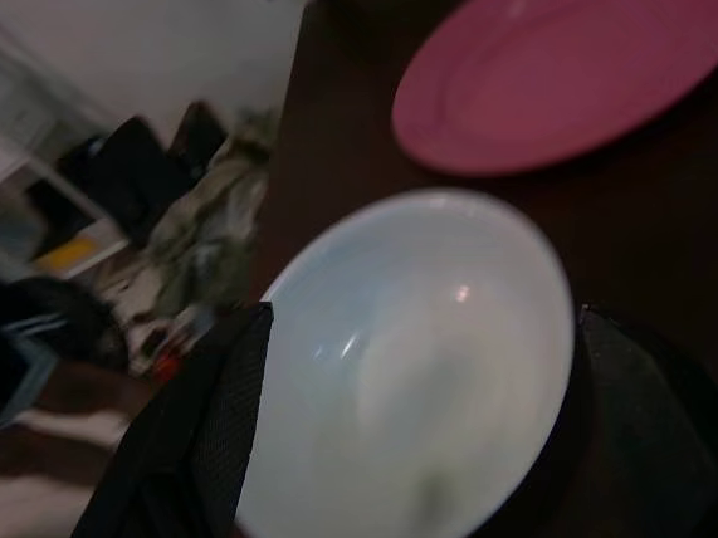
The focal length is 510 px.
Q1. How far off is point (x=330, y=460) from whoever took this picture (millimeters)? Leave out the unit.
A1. 214

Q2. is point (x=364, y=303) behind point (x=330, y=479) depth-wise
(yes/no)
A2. Yes

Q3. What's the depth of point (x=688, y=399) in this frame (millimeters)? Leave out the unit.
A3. 75

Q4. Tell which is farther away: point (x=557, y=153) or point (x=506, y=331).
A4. point (x=557, y=153)

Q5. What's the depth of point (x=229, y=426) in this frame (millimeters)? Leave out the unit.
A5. 80

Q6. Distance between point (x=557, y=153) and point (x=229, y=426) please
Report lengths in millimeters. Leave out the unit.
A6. 205

